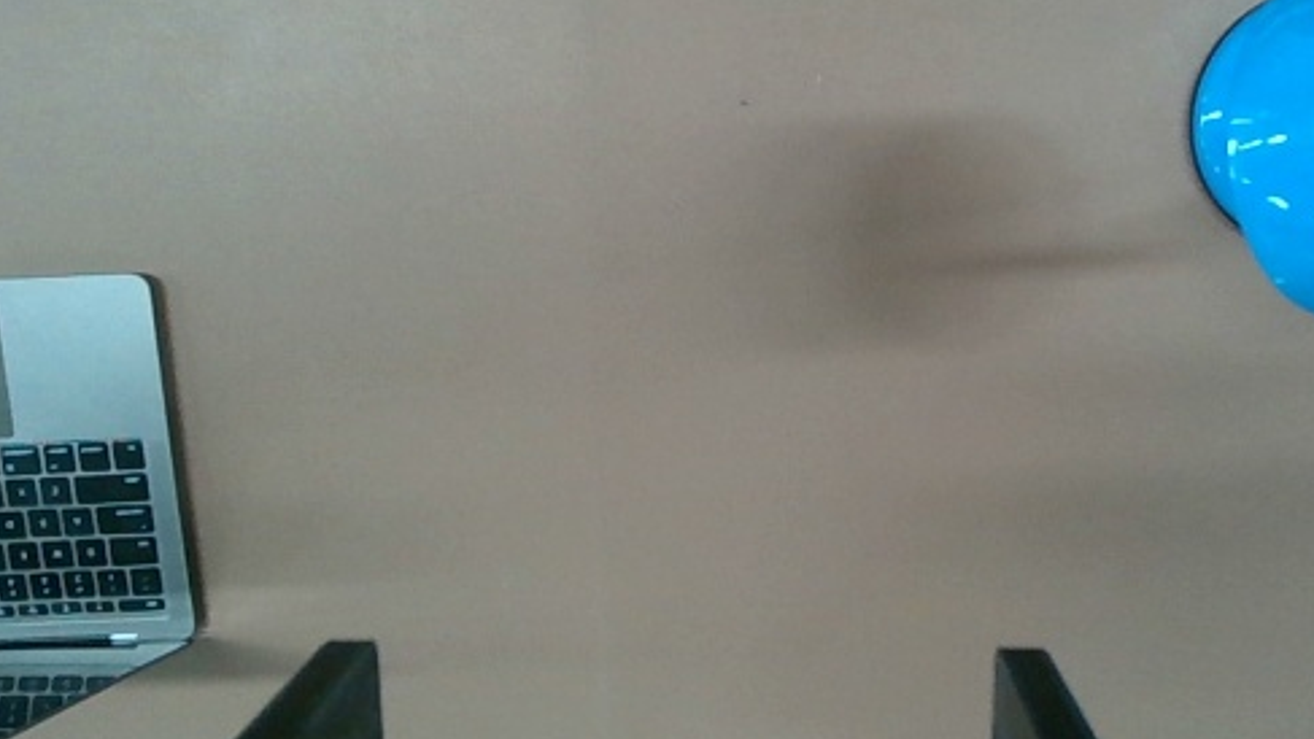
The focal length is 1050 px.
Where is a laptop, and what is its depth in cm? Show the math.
Pixel: (41, 527)
Opposite edges: (45, 279), (45, 716)
Size in pixels = 716 − 279 = 437 px
Actual size ≈ 25.6 cm
Depth = focal length × actual size / size in pixels = 1050 × 25.6 / 437 = 61.5 cm
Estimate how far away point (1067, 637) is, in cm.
60.0
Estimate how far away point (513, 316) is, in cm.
57.2
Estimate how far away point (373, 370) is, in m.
0.576
